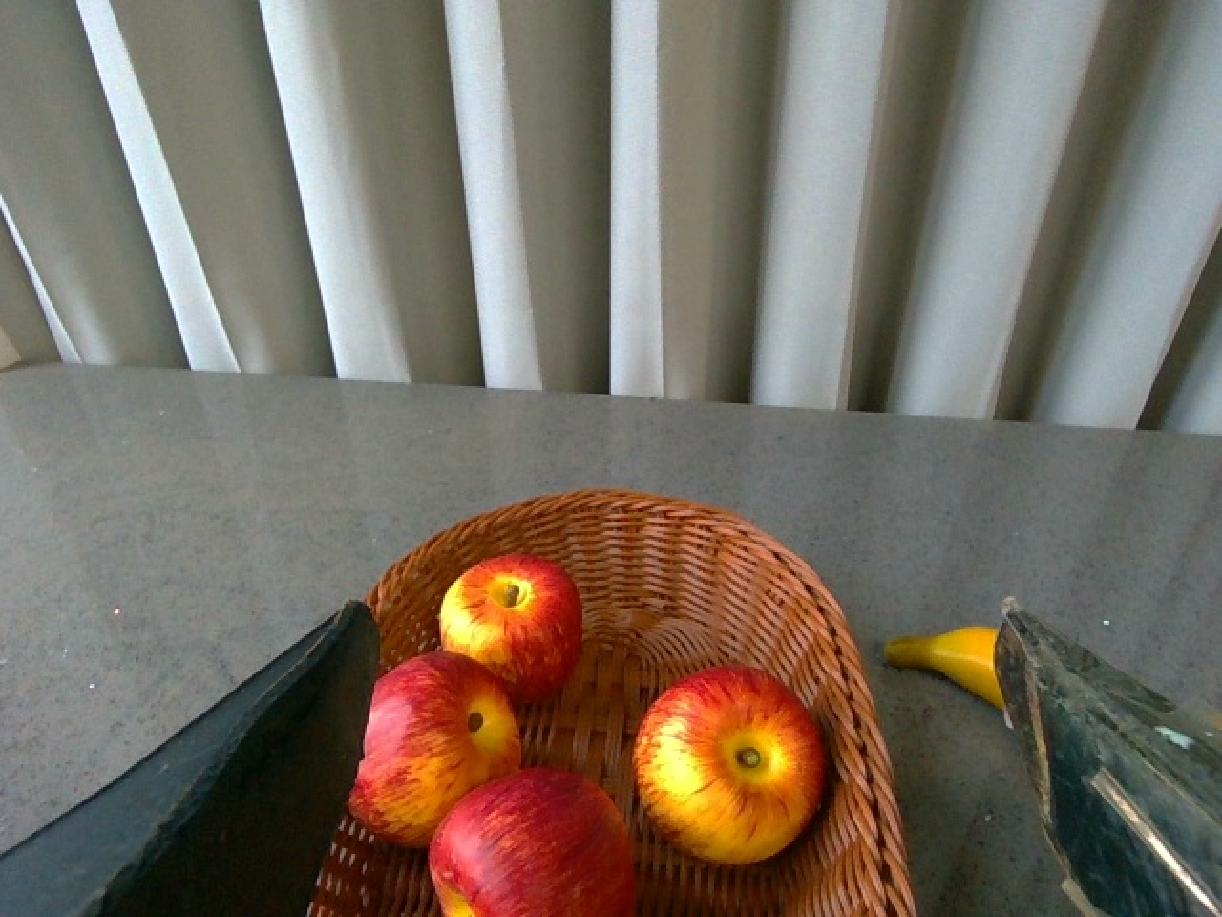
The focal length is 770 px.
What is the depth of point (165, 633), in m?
0.45
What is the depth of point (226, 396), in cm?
72.6
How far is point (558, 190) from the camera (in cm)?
62.1
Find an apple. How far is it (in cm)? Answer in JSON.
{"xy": [728, 753], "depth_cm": 28.6}
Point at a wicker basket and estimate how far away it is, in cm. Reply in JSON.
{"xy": [690, 591], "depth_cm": 43.0}
